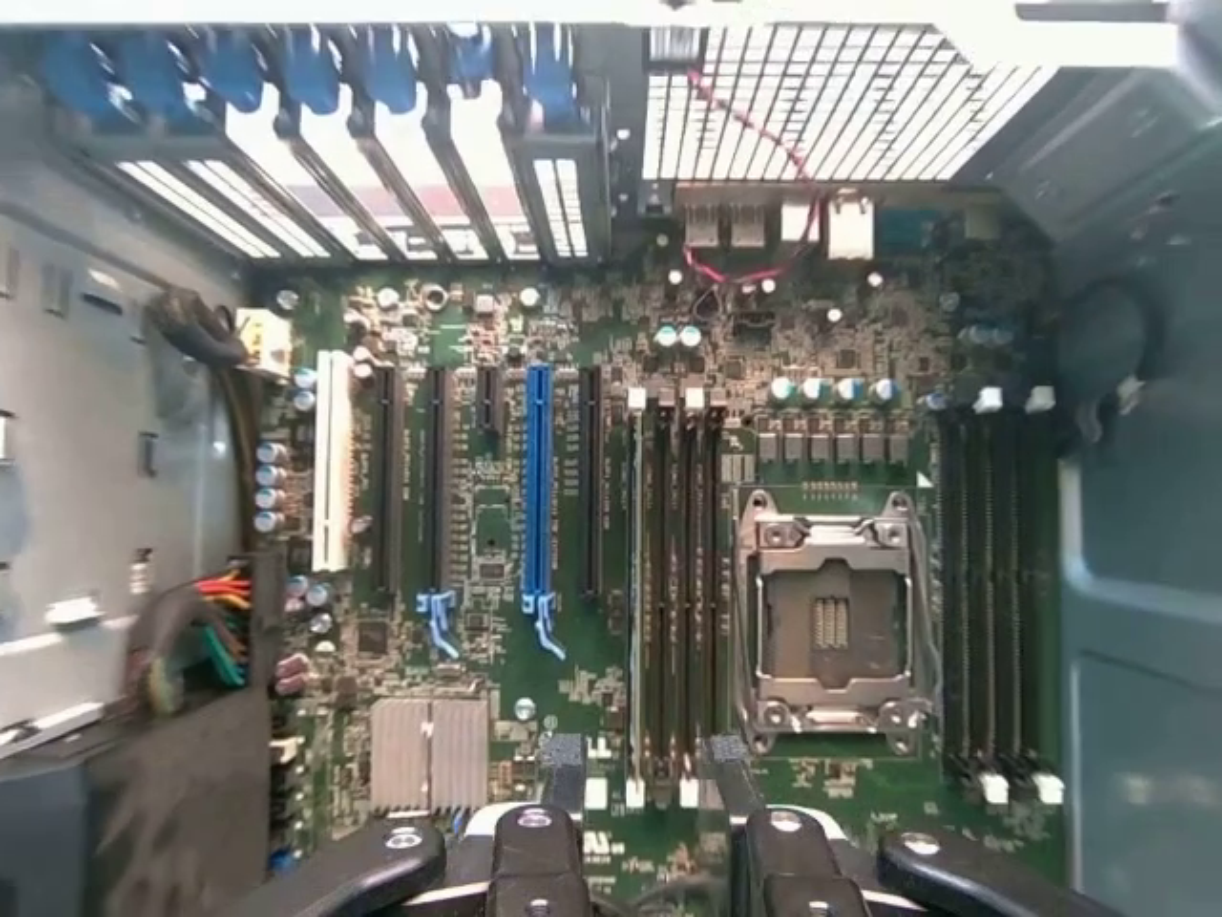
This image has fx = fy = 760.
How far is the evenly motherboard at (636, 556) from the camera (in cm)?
30.4
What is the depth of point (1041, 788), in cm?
27.8
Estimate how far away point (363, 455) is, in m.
0.306
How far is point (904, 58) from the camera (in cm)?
19.3
